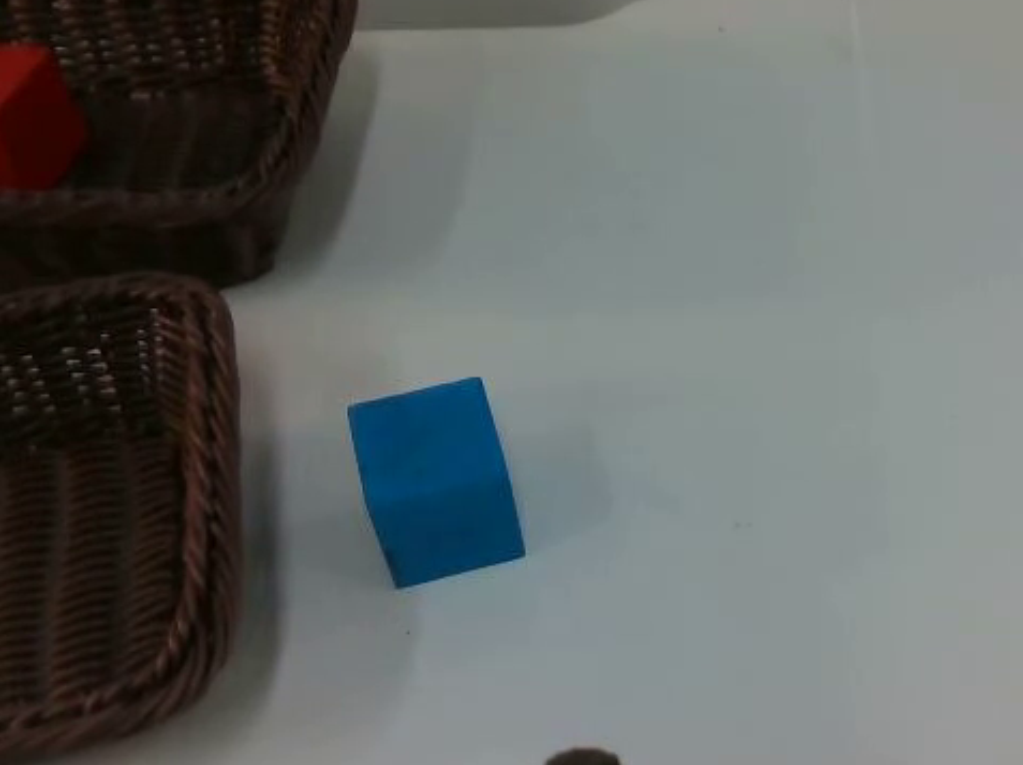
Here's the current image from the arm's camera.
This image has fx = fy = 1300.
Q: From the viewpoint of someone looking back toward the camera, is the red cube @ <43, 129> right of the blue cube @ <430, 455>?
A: yes
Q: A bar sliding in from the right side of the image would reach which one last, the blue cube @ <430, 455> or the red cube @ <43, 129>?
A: the red cube
